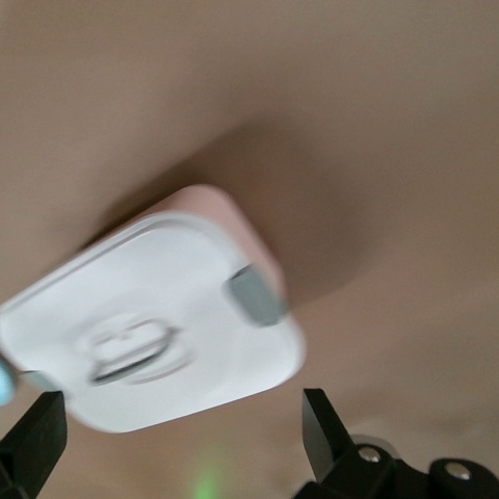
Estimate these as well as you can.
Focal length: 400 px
Q: Determine if the end effector, advanced 400 mm along its pointing direction, would still be short of the box at <150, 322>. Write 1 for yes and 0 for no.
A: 0
Q: Is the box at <150, 322> leftwards compared to the claw? Write 1 for yes and 0 for no.
A: 1
